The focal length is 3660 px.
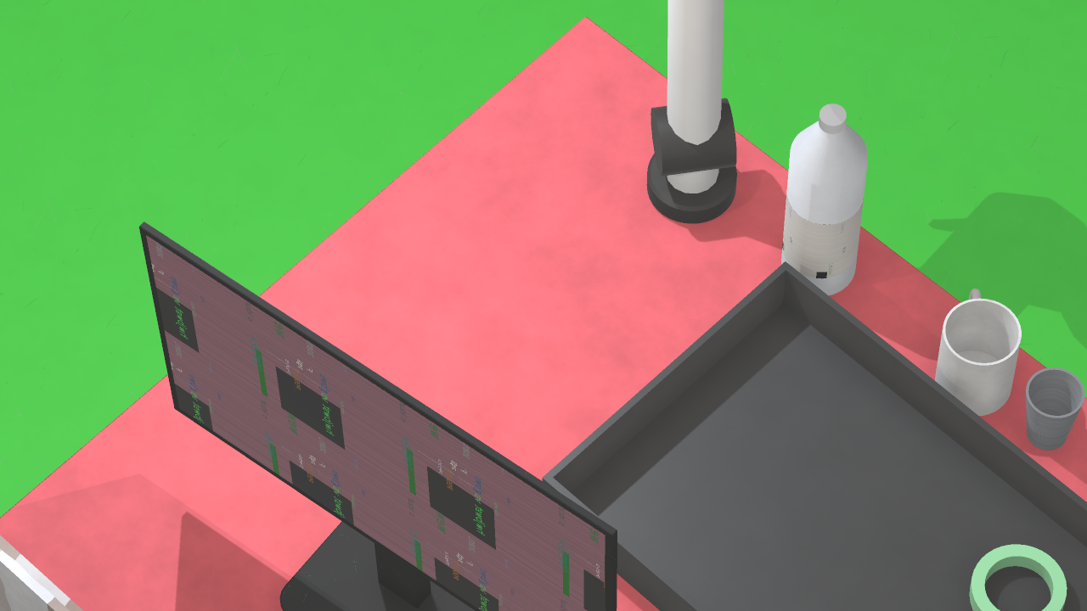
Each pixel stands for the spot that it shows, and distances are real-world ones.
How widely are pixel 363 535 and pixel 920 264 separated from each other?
5.139 ft

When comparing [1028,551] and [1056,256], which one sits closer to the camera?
[1028,551]

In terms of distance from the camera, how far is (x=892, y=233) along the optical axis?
5.365 metres

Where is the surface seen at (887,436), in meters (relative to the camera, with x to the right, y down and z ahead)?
(0.394, 0.150, 4.197)

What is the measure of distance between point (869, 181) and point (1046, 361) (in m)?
0.393

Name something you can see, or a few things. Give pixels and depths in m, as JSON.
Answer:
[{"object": "bottle", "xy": [825, 201], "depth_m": 4.129}]

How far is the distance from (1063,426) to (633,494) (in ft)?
1.614

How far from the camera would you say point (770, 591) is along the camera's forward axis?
13.432 feet

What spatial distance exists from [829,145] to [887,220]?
4.315ft

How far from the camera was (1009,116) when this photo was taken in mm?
5472

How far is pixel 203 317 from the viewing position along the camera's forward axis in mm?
3833

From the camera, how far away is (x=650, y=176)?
4.352 metres

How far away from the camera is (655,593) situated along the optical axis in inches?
159.98

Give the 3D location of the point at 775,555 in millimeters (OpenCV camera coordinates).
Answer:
(261, 281, 4118)

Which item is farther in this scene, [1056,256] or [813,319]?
[1056,256]

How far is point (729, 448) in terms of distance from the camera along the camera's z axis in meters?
4.191

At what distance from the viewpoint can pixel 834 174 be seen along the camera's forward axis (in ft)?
13.437
